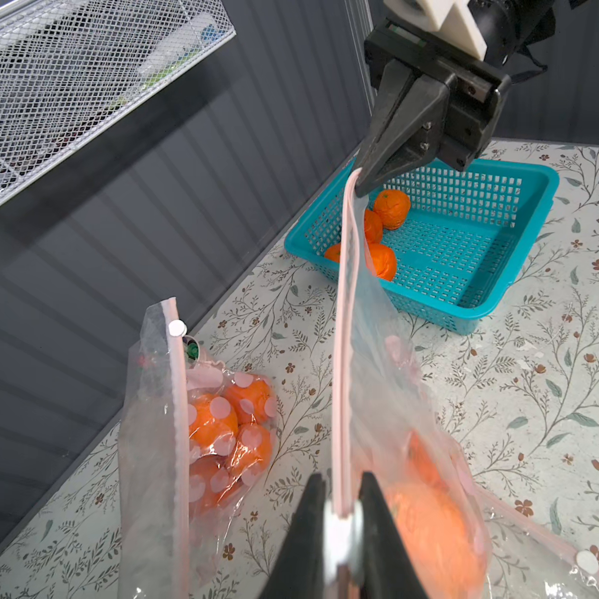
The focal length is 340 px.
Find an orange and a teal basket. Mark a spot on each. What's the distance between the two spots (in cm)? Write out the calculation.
Orange: pixel (391, 204), depth ≈ 60.3 cm
Teal basket: pixel (461, 244), depth ≈ 57.3 cm
Offset across the image ≈ 13.4 cm
Depth offset = 60.3 - 57.3 = 3.0 cm
Distance = √(offset across the image² + depth offset²) = √(13.4² + 3.0²) = 13.7 cm
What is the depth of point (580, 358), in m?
0.414
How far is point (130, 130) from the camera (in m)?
0.516
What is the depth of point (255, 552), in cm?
40.6
